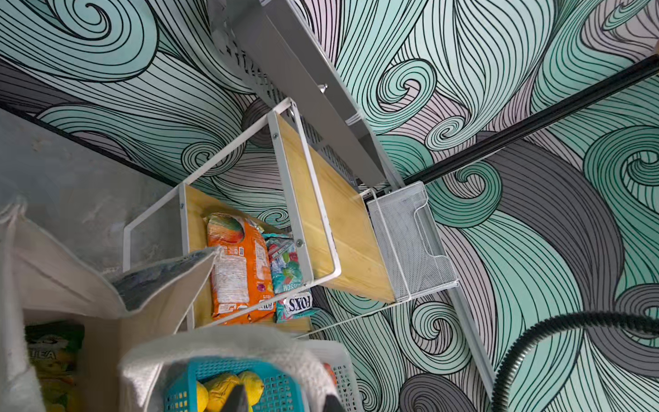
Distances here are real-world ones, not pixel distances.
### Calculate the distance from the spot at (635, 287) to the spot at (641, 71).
About 44.6 centimetres.

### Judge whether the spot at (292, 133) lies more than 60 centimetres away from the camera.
Nope.

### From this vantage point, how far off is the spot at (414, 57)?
About 60.1 centimetres.

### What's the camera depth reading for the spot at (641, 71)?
About 81.3 centimetres.

